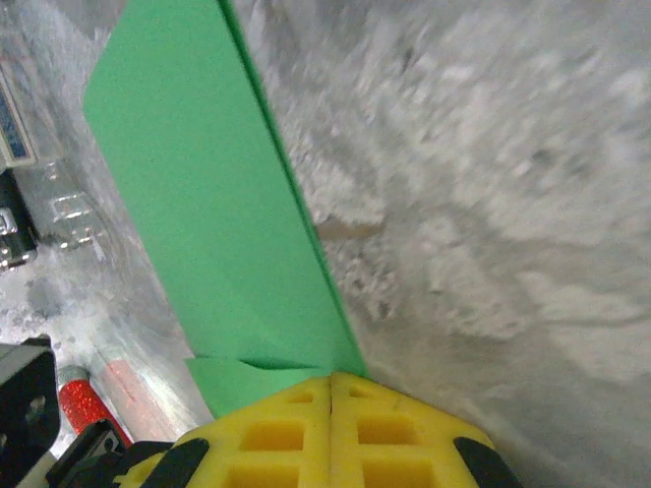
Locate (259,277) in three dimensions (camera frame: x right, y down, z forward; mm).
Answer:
(-17, 8, 103)

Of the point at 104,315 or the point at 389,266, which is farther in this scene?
the point at 104,315

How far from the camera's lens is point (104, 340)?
0.34 meters

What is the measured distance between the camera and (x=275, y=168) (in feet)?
0.27

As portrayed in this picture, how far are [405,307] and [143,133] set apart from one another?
0.10 meters

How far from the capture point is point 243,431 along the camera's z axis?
0.07 meters

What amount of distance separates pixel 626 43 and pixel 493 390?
0.162ft

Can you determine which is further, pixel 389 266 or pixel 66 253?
pixel 66 253

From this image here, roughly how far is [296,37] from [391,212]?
0.112 feet

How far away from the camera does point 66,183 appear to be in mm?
240

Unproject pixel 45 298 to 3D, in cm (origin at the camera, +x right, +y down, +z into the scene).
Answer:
(-48.1, 9.2, 67.1)

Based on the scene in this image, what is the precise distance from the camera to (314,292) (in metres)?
0.09

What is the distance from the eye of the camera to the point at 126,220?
0.575 ft

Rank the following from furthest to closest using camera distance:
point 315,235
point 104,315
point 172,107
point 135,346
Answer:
point 104,315, point 135,346, point 172,107, point 315,235

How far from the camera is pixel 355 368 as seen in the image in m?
0.09

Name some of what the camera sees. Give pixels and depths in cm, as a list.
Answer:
- sheet (203,203): 11.3 cm

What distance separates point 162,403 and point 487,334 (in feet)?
0.82

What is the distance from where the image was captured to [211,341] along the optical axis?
148mm
